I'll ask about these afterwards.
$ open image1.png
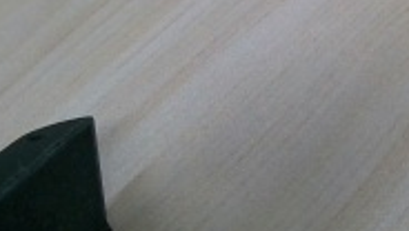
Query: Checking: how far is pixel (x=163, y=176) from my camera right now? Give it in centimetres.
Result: 10.8 centimetres
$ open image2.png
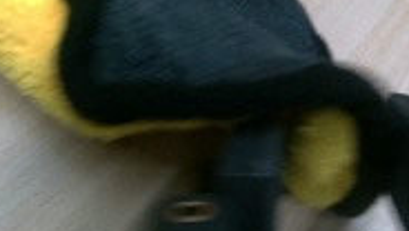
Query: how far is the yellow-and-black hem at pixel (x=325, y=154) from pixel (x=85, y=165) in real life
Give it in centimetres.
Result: 5.7 centimetres
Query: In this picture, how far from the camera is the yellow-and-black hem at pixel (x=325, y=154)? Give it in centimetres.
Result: 8.8 centimetres
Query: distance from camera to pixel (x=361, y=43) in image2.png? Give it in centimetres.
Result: 14.4 centimetres
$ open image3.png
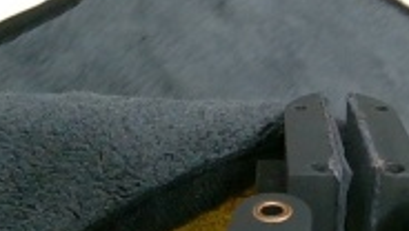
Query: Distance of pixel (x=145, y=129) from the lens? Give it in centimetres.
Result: 14.2 centimetres
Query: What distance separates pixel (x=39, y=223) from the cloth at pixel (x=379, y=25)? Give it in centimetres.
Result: 19.5 centimetres
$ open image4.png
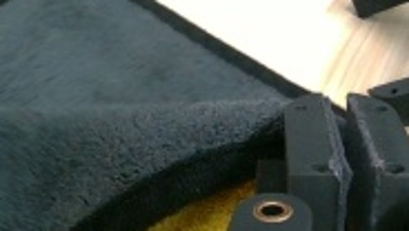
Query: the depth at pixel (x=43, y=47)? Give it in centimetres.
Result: 20.6 centimetres
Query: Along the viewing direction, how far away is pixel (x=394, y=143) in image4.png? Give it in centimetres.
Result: 8.5 centimetres
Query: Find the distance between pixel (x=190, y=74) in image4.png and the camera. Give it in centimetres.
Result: 20.9 centimetres
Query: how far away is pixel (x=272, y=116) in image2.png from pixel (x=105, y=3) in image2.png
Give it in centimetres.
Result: 3.7 centimetres
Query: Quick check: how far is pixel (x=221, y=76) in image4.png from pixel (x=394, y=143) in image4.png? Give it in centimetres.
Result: 13.2 centimetres
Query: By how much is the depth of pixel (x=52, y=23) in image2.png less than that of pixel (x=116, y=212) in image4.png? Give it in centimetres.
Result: 5.2 centimetres
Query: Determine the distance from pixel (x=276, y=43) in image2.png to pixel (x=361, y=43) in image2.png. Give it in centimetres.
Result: 6.2 centimetres
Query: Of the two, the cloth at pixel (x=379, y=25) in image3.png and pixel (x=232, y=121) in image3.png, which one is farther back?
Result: the cloth at pixel (x=379, y=25) in image3.png
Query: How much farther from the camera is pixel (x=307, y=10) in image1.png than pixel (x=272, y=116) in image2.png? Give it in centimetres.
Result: 3.2 centimetres
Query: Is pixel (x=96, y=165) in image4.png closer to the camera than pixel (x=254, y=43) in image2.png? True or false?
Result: false
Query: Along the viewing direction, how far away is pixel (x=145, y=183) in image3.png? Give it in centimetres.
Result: 13.8 centimetres
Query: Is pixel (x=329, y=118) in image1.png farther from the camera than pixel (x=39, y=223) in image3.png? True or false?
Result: false
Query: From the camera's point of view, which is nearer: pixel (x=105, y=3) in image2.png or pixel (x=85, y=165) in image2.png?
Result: pixel (x=105, y=3) in image2.png
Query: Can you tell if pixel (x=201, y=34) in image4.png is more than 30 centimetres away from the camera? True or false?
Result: false
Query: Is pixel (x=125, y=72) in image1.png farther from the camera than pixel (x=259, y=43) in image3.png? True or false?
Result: false
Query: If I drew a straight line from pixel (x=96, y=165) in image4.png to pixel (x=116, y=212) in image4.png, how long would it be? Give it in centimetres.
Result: 1.5 centimetres
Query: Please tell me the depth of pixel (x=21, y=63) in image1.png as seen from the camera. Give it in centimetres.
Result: 12.6 centimetres
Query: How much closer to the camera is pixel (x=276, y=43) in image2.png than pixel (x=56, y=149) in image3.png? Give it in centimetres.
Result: 5.0 centimetres
